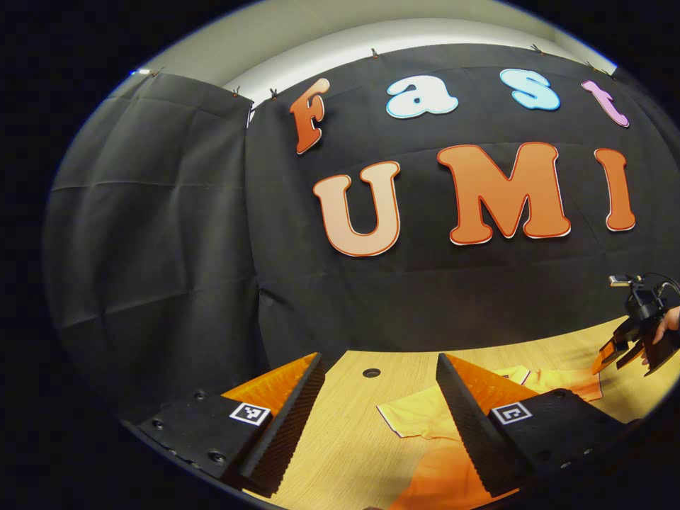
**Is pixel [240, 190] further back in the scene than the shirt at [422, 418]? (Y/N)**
Y

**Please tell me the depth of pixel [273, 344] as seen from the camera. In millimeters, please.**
768mm

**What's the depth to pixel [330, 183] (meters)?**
0.771m

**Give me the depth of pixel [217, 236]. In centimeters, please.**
72.2cm

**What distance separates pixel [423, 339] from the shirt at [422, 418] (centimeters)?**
35.0cm

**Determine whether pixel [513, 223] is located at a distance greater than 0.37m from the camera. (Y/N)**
Y

